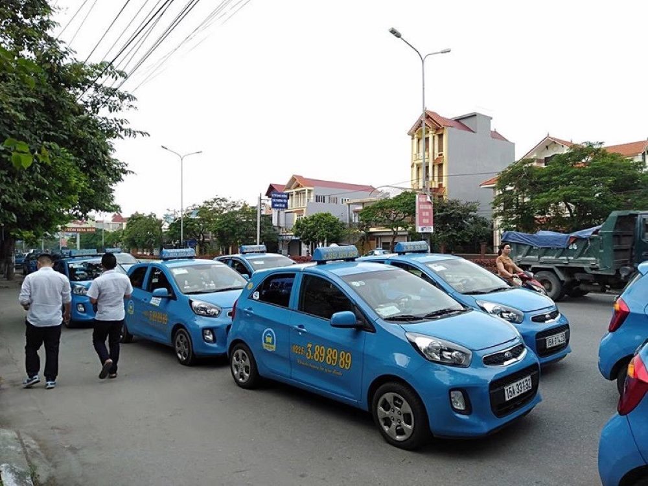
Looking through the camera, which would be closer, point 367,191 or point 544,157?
point 544,157

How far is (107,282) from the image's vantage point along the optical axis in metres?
6.65

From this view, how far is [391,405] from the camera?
4191mm

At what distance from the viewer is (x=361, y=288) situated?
4926mm

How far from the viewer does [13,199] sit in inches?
403

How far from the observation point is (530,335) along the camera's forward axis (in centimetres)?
588

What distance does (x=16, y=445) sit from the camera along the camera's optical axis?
4.38 metres

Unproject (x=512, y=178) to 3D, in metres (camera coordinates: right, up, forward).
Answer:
(11.20, 3.82, 29.58)

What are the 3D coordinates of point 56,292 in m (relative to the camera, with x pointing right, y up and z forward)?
(-3.44, -0.64, 6.43)

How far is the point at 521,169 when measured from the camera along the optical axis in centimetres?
2917

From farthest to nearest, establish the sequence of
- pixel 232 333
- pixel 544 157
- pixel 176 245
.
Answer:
pixel 176 245, pixel 544 157, pixel 232 333

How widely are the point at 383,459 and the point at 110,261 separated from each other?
15.2 ft

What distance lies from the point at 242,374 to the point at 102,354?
2072 mm

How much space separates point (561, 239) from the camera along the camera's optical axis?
13391mm

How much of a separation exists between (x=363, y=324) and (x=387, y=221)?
38.6m

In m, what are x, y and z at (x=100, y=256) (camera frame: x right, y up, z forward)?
(-5.88, -0.35, 13.11)

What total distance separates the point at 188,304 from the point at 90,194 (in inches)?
366

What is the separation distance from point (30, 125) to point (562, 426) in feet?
37.6

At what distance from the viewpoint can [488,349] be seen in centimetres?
412

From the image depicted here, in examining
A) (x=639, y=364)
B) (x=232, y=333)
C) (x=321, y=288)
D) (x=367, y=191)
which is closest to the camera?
(x=639, y=364)

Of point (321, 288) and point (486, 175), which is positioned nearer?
point (321, 288)

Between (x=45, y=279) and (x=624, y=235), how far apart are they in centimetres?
1252

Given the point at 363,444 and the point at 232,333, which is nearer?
the point at 363,444
